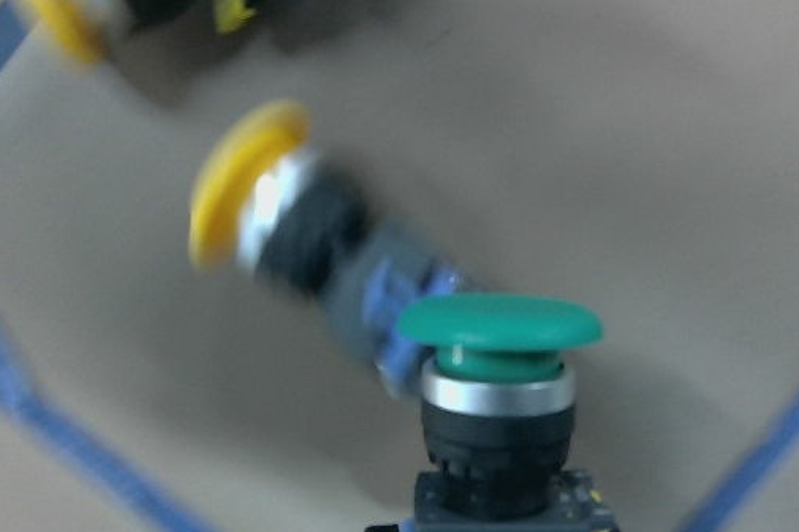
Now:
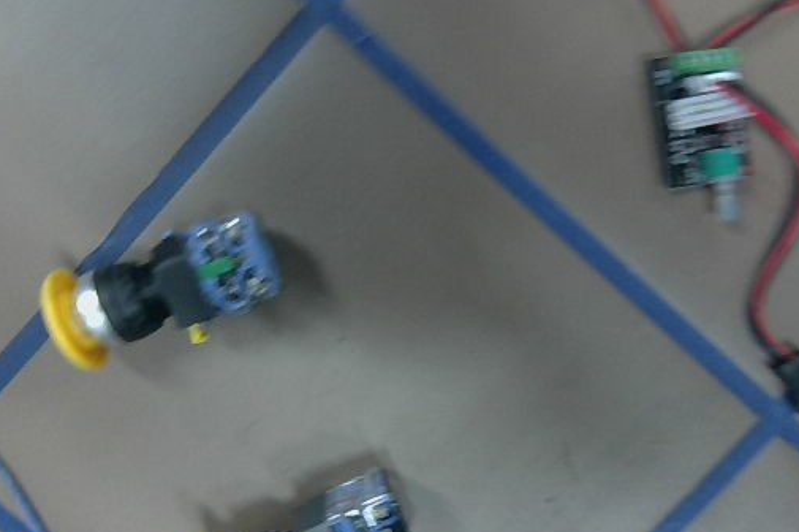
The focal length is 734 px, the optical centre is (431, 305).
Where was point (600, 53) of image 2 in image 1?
out of view
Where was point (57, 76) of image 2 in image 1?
out of view
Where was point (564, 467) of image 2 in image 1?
hidden
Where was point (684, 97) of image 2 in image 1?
out of view
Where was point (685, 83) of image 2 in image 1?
out of view
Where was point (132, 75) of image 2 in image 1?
out of view
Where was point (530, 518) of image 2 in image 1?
hidden
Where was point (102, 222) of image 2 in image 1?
out of view
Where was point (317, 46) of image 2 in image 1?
out of view
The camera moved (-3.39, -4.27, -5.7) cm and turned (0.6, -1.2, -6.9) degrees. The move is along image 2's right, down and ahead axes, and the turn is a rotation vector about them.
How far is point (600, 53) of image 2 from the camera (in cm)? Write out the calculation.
Same point in image 1: out of view, so can't triangulate
Depth ≈ 28.4 cm
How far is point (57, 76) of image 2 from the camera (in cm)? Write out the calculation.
Same point in image 1: out of view, so can't triangulate
Depth ≈ 28.0 cm
